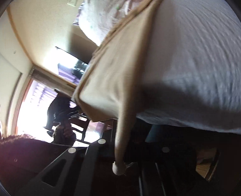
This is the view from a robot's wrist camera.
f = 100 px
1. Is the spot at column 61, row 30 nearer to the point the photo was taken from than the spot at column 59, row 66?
Yes.
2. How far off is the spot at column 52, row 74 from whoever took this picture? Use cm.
Approx. 252.7 centimetres.
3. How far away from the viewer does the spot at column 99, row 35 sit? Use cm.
Approx. 51.9 centimetres.
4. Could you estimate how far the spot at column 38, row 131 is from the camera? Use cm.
Approx. 218.4 centimetres.
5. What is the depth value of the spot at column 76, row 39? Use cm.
Approx. 85.1 centimetres.
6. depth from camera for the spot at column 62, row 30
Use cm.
Approx. 71.0 centimetres.
